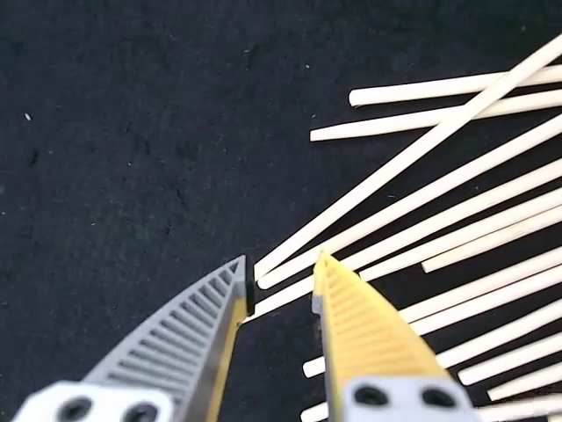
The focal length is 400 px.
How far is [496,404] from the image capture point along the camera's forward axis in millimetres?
160

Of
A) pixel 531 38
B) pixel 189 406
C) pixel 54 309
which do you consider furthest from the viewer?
pixel 54 309

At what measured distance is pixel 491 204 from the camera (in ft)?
0.467

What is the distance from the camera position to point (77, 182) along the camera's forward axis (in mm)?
168

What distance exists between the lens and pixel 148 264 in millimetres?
169

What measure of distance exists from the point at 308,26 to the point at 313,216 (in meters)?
0.072

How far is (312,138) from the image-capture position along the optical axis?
153mm

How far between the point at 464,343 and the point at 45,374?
0.182 m

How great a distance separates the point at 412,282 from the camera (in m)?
0.158

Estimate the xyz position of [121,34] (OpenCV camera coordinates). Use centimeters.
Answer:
(-5.9, -6.7, 15.8)

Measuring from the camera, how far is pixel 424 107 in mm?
147

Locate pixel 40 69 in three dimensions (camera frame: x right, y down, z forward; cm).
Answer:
(-9.4, -5.5, 16.3)

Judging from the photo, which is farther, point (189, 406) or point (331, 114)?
point (331, 114)

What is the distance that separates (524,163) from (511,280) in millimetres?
43

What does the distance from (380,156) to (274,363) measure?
3.77 inches

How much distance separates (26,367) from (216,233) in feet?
0.363

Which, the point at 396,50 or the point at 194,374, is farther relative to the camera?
the point at 396,50

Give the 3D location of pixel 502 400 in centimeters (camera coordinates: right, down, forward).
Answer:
(9.2, 7.8, 15.9)

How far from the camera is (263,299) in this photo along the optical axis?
6.49 inches

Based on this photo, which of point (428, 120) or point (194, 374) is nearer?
point (194, 374)

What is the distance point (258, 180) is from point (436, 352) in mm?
100

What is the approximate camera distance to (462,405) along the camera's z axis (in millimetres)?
70

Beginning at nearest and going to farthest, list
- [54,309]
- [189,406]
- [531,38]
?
[189,406] < [531,38] < [54,309]
